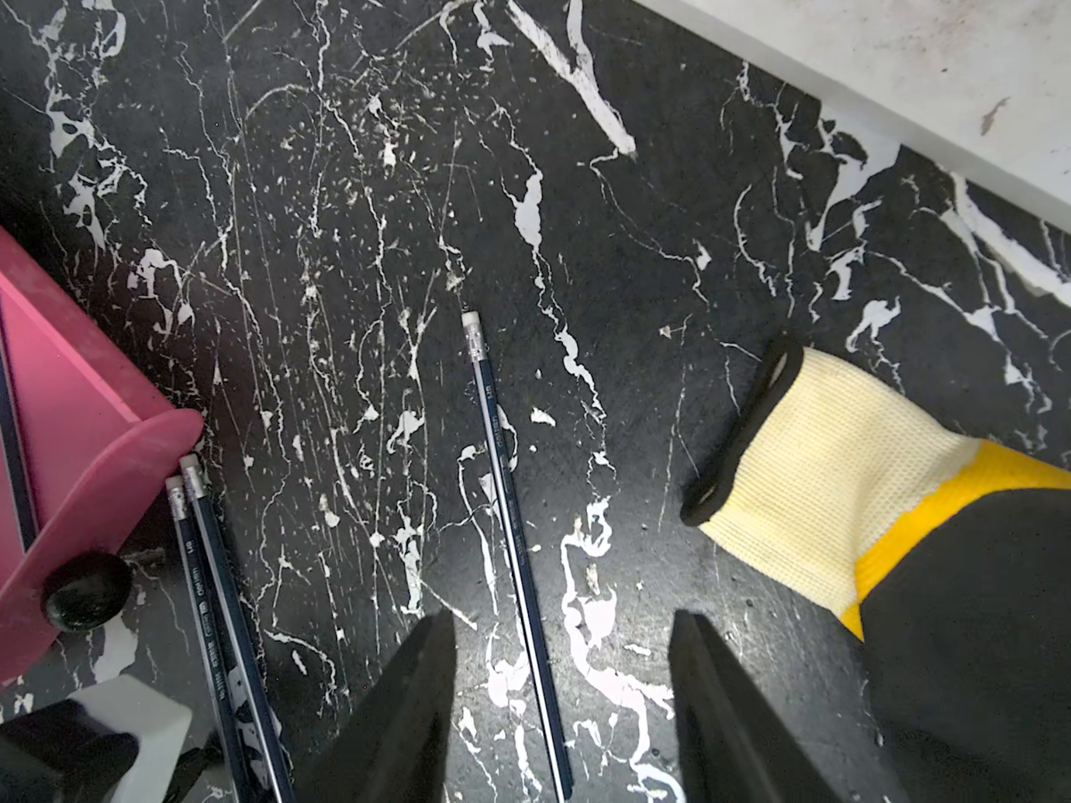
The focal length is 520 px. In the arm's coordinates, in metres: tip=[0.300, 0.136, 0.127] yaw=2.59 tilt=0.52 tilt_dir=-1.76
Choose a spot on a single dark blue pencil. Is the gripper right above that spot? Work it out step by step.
Single dark blue pencil: pixel (512, 516)
Going straight down, the gripper lands at: (627, 487)
Offset right in the image ≈ -0.047 m
Offset up in the image ≈ -0.012 m
Image right, in the arm's axes = (cos(yaw), sin(yaw)) = (cos(2.59), sin(2.59)) = (-0.852, 0.524)
Image up, in the arm's axes = (-sin(yaw), cos(yaw)) = (-0.524, -0.852)
Move = offset right × image right + offset up × image up = -0.047 × (-0.852, 0.524) + (-0.012) × (-0.524, -0.852) = (0.046, -0.014) m
Goal = tip + move = (0.300, 0.136) + (0.046, -0.014) = (0.346, 0.122) m
Distance to move = √(0.046² + (-0.014)²) = 0.048 m
Lined up (within 0.02 m)? 0.048 ≥ 0.02, so no
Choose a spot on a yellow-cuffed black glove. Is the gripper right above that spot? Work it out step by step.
Yellow-cuffed black glove: pixel (1051, 597)
Going straight down, the gripper lands at: (627, 487)
Offset right in the image ≈ 0.130 m
Offset up in the image ≈ -0.018 m
Image right, in the arm's axes = (cos(yaw), sin(yaw)) = (cos(2.59), sin(2.59)) = (-0.852, 0.524)
Image up, in the arm's axes = (-sin(yaw), cos(yaw)) = (-0.524, -0.852)
Move = offset right × image right + offset up × image up = 0.130 × (-0.852, 0.524) + (-0.018) × (-0.524, -0.852) = (-0.101, 0.083) m
Goal = tip + move = (0.300, 0.136) + (-0.101, 0.083) = (0.199, 0.219) m
Distance to move = √((-0.101)² + 0.083²) = 0.131 m
Lined up (within 0.02 m)? 0.131 ≥ 0.02, so no
